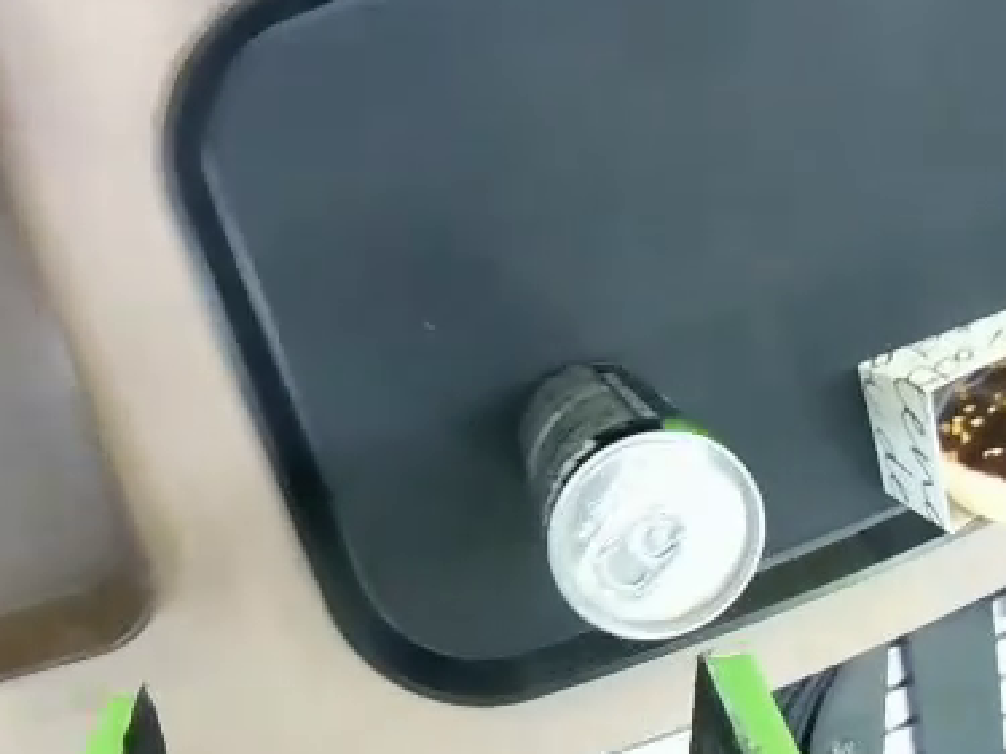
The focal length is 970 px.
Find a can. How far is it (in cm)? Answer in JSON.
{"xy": [650, 508], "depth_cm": 22.2}
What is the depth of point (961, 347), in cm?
30.6
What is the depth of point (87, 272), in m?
0.328
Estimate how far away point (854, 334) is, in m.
0.325
